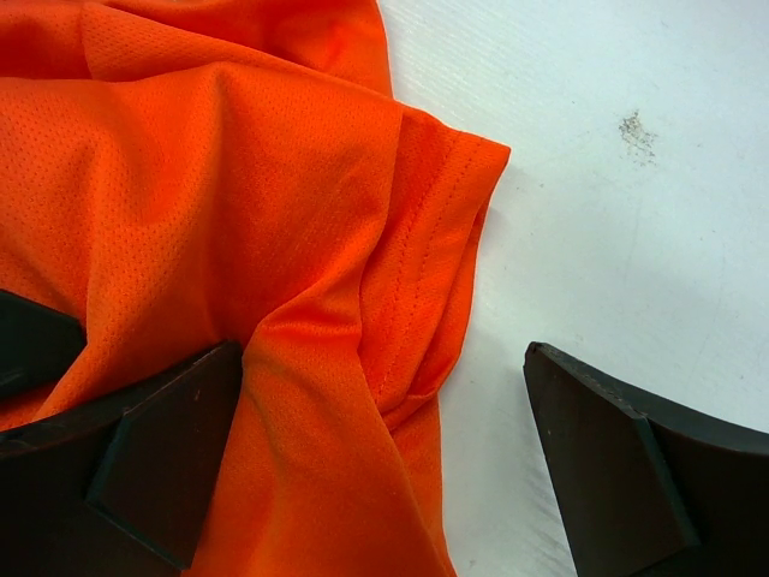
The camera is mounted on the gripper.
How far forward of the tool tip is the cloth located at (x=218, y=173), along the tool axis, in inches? 0.8
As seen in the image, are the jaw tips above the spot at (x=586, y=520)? yes
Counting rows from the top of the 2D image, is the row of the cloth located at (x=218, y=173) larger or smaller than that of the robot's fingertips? smaller
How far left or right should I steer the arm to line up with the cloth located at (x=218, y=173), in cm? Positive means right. -4.3
